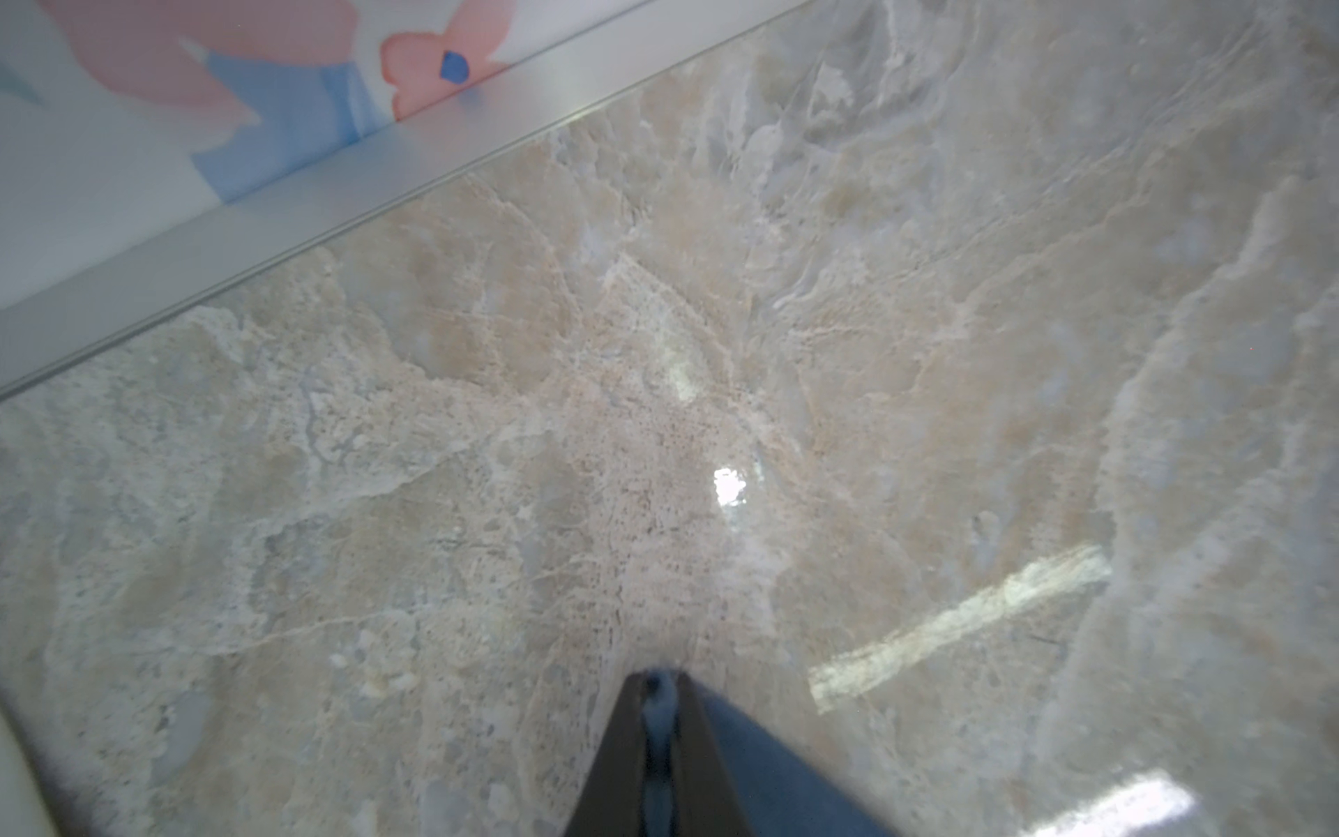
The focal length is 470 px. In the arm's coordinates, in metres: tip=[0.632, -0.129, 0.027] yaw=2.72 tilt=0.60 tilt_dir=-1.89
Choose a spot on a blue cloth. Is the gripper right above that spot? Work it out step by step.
Blue cloth: pixel (761, 768)
Spot straight below the gripper: (662, 679)
Gap right in the image ≈ 0.021 m
Gap up in the image ≈ -0.016 m
Image right, in the arm's axes = (cos(yaw), sin(yaw)) = (cos(2.72), sin(2.72)) = (-0.912, 0.409)
Image up, in the arm's axes = (-sin(yaw), cos(yaw)) = (-0.409, -0.912)
Move = gap right × image right + gap up × image up = 0.021 × (-0.912, 0.409) + (-0.016) × (-0.409, -0.912) = (-0.013, 0.023) m
Target = tip + move = (0.632, -0.129) + (-0.013, 0.023) = (0.619, -0.106) m
Length of the move = √((-0.013)² + 0.023²) = 0.026 m
Lined up (within 0.02 m)? 0.026 ≥ 0.02, so no
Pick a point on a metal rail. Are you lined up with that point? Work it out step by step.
Metal rail: pixel (363, 203)
Spot straight below the gripper: (662, 679)
Gap right in the image ≈ -0.074 m
Gap up in the image ≈ 0.105 m
Image right, in the arm's axes = (cos(yaw), sin(yaw)) = (cos(2.72), sin(2.72)) = (-0.912, 0.409)
Image up, in the arm's axes = (-sin(yaw), cos(yaw)) = (-0.409, -0.912)
Move = gap right × image right + gap up × image up = -0.074 × (-0.912, 0.409) + 0.105 × (-0.409, -0.912) = (0.025, -0.126) m
Target = tip + move = (0.632, -0.129) + (0.025, -0.126) = (0.657, -0.255) m
Length of the move = √(0.025² + (-0.126)²) = 0.128 m
Lined up (within 0.02 m)? 0.128 ≥ 0.02, so no
